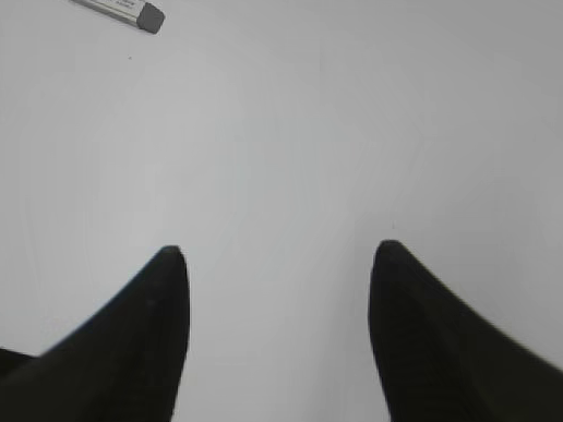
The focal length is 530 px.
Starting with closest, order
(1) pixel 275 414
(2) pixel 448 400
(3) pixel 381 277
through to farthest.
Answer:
(2) pixel 448 400
(3) pixel 381 277
(1) pixel 275 414

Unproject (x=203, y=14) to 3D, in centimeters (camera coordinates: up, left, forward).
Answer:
(12.6, 5.0, 33.9)

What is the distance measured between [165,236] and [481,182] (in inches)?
7.69

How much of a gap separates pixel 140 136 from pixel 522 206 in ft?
0.780

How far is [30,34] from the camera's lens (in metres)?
0.337

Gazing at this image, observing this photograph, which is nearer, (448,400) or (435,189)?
(448,400)

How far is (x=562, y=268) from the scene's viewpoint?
32.3cm

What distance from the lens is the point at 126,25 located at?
338 mm

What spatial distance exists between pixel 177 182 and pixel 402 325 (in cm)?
24.8

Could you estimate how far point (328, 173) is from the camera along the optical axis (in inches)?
12.93

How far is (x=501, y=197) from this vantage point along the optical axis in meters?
0.327

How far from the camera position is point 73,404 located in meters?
0.067

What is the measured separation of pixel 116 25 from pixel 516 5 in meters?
0.258

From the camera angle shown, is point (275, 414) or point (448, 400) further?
point (275, 414)

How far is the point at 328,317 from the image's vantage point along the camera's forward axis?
0.321 meters

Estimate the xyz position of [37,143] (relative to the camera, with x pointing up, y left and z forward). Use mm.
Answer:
(42, 150, 330)

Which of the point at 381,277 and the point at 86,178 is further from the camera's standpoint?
the point at 86,178

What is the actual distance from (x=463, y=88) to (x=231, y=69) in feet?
0.481

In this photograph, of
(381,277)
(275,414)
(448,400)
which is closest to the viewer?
(448,400)

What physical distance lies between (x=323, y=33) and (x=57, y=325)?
0.240 meters

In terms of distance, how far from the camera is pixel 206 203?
1.071 feet

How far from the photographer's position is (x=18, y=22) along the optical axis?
33.8cm

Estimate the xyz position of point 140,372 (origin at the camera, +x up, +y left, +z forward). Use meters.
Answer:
(-0.025, 0.022, 0.086)
